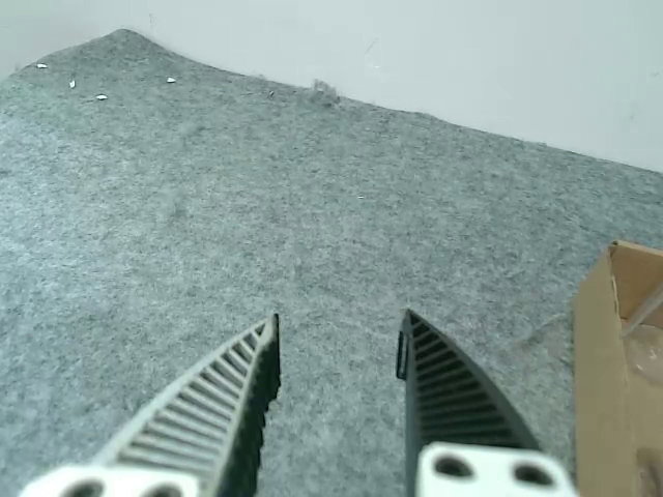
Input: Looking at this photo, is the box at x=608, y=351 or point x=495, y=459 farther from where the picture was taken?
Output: the box at x=608, y=351
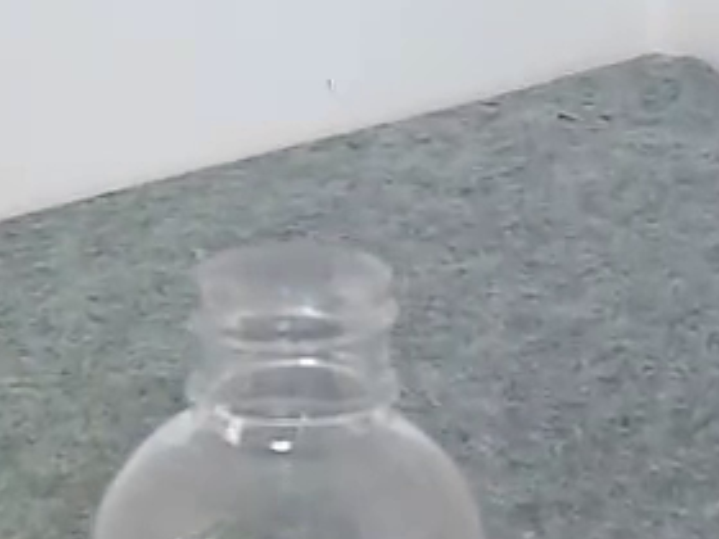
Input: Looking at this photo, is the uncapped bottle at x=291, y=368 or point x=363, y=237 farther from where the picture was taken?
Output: point x=363, y=237
